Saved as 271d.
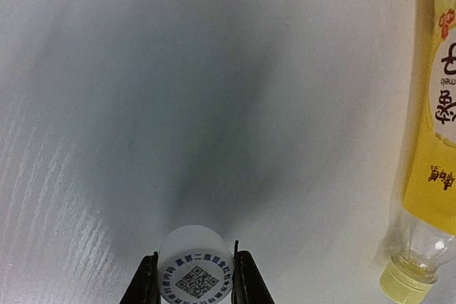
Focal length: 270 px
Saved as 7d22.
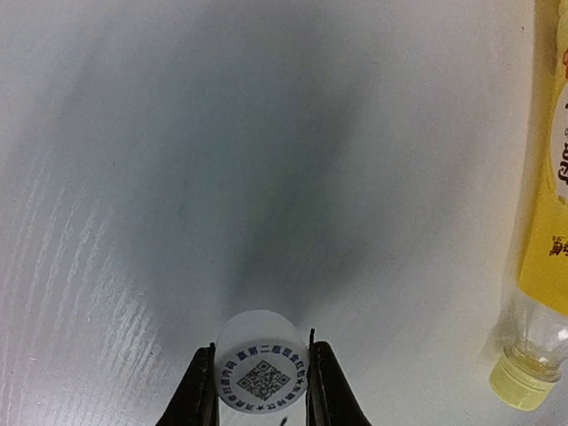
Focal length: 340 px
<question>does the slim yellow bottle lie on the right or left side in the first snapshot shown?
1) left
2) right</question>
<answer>2</answer>
